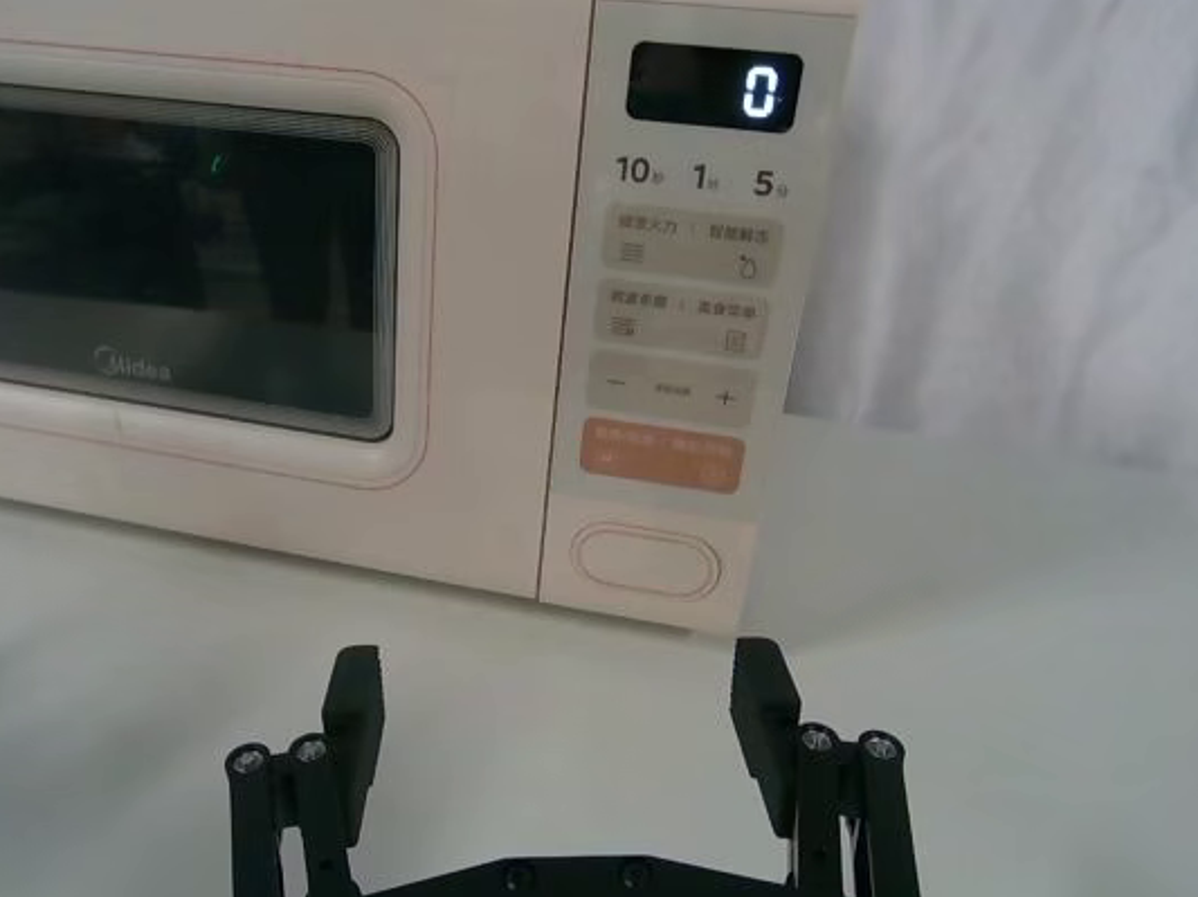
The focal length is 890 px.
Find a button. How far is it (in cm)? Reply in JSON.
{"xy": [655, 560], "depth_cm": 34.3}
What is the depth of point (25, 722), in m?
0.300
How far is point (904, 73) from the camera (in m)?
0.580
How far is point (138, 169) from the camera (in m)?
0.333
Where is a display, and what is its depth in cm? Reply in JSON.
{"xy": [688, 86], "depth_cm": 27.9}
